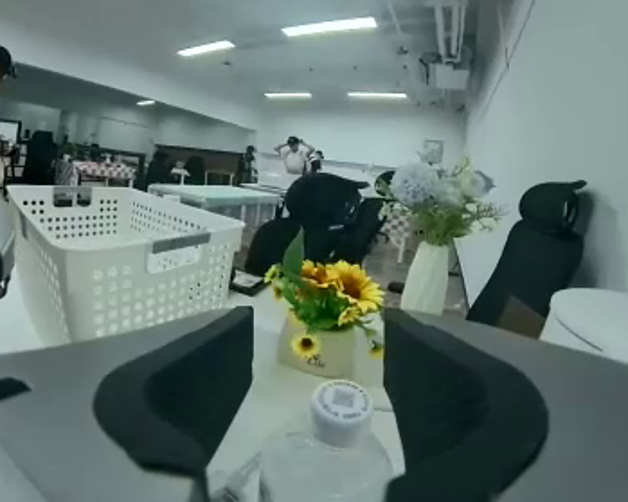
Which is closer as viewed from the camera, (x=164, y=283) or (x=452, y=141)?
(x=164, y=283)

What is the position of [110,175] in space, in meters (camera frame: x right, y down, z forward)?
(-3.191, -1.008, 3.554)

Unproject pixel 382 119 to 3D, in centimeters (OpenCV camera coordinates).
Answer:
(145.0, -266.5, 507.4)

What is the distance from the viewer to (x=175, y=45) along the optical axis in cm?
424.6

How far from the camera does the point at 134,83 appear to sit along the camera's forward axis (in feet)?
12.785

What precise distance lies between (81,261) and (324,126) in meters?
5.787

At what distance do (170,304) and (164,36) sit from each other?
20.631 feet

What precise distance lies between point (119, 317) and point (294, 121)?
5.923m

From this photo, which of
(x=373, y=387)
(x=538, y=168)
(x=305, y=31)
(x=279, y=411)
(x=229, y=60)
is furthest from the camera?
(x=229, y=60)

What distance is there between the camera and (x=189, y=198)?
228.8 cm

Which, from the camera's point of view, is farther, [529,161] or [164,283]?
[529,161]

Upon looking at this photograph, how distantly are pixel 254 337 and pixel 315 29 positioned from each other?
11.269ft

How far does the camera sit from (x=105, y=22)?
3024 millimetres

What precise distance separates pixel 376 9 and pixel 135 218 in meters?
4.299

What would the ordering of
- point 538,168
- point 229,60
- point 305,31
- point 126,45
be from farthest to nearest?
point 229,60 → point 126,45 → point 305,31 → point 538,168

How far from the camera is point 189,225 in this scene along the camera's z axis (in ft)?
1.491

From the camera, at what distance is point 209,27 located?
376.1cm

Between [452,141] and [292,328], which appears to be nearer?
[292,328]

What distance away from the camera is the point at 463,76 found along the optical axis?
10.559 feet

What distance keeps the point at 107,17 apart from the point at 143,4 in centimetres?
86.5

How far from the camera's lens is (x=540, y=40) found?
856mm

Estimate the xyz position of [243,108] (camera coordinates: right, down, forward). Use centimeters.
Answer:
(-175.1, -339.5, 587.4)

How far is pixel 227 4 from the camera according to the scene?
9.968 ft
